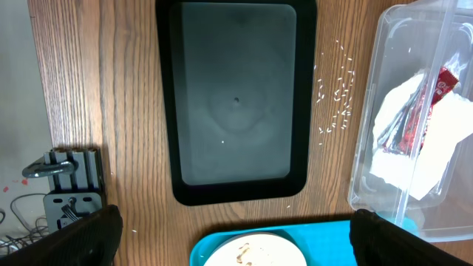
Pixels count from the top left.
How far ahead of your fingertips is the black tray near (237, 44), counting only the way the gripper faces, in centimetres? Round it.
Roughly 26 cm.
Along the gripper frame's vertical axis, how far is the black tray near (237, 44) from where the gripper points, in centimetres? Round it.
Up by 4 cm.
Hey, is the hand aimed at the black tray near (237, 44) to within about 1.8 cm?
No
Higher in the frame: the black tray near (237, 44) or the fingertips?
The black tray near (237, 44).
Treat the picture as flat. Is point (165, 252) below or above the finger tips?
Below.
